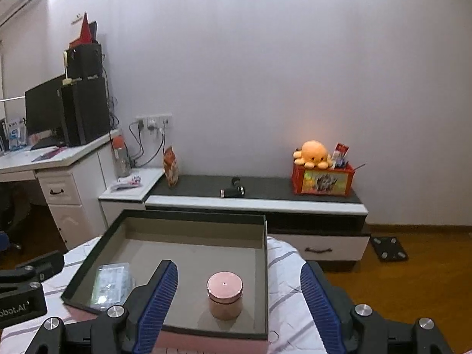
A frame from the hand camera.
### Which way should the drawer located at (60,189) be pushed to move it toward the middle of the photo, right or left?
right

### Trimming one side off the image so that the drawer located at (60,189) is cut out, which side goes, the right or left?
left

